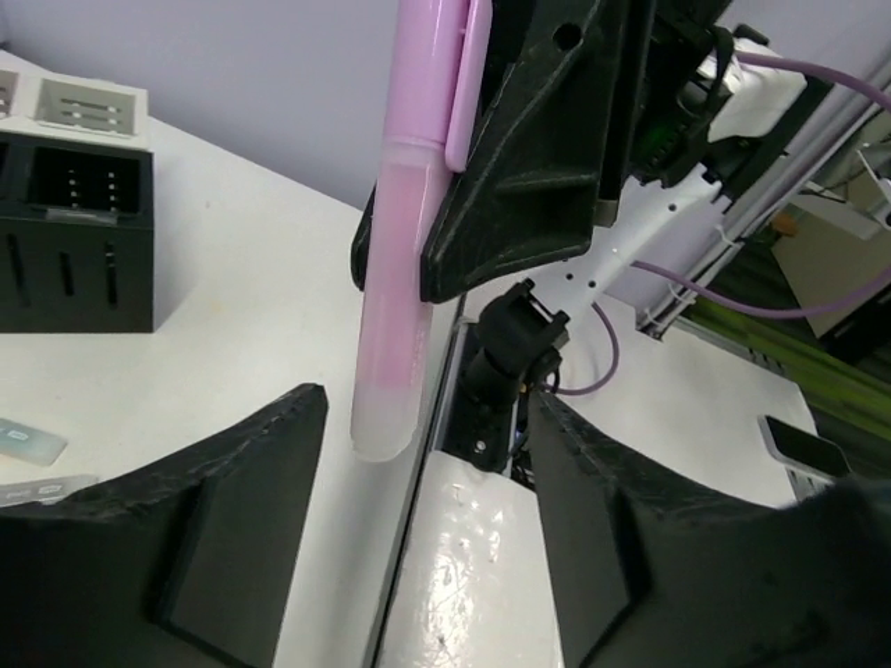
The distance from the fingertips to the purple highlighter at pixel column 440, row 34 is 9.1 cm.
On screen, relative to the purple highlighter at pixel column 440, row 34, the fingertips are lower.
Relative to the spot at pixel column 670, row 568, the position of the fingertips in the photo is higher.
